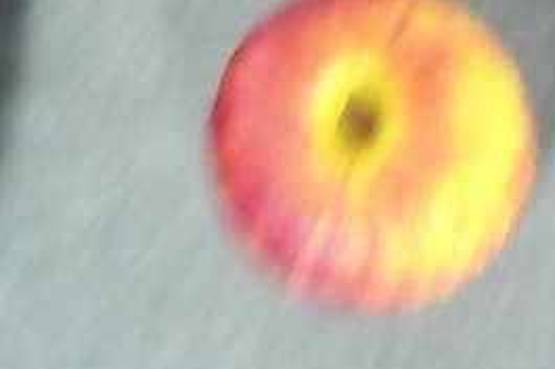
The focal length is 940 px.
camera range to the apple at pixel (373,139) (centimetres): 19.5
the apple at pixel (373,139) breadth (centimetres): 6.9
